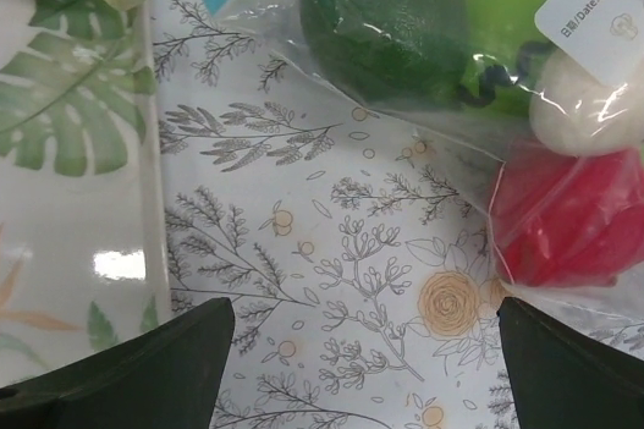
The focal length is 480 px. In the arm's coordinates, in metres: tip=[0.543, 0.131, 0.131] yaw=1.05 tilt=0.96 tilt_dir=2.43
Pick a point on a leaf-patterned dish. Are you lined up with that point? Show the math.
Leaf-patterned dish: pixel (72, 273)
Where the gripper would land if it went straight down: (310, 296)
Gap right in the image ≈ -0.114 m
Gap up in the image ≈ 0.011 m
Image right, in the arm's axes = (cos(yaw), sin(yaw)) = (cos(1.05), sin(1.05)) = (0.498, 0.867)
Image up, in the arm's axes = (-sin(yaw), cos(yaw)) = (-0.867, 0.498)
Move = gap right × image right + gap up × image up = -0.114 × (0.498, 0.867) + 0.011 × (-0.867, 0.498) = (-0.066, -0.093) m
New position = tip + move = (0.543, 0.131) + (-0.066, -0.093) = (0.477, 0.038) m
Length of the move = √((-0.066)² + (-0.093)²) = 0.114 m
Lined up (within 0.02 m)? 0.114 ≥ 0.02, so no
